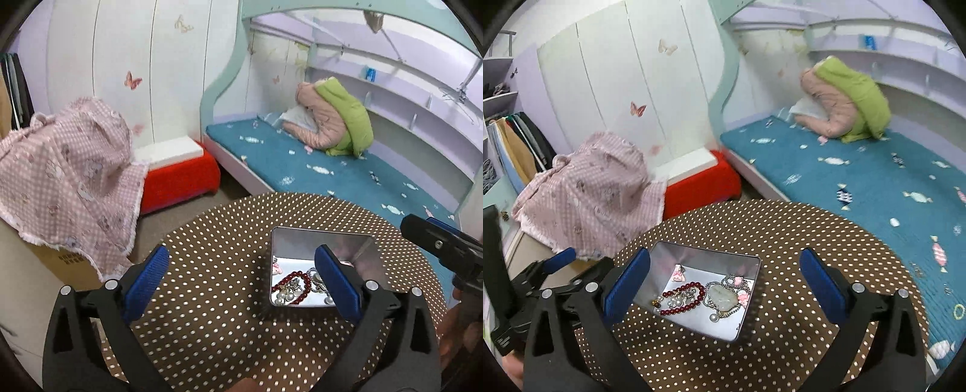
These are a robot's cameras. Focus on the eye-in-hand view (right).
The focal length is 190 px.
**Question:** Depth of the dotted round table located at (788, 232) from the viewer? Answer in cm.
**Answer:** ~27.6 cm

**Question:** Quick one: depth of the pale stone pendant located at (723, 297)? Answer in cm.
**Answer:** ~20.8 cm

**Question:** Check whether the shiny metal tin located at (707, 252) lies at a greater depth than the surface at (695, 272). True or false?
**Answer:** False

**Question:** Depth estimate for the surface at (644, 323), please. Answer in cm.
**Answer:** ~20.5 cm

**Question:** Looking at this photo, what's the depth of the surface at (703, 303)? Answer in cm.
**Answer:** ~21.6 cm

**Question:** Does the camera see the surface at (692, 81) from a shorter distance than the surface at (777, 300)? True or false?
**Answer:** False

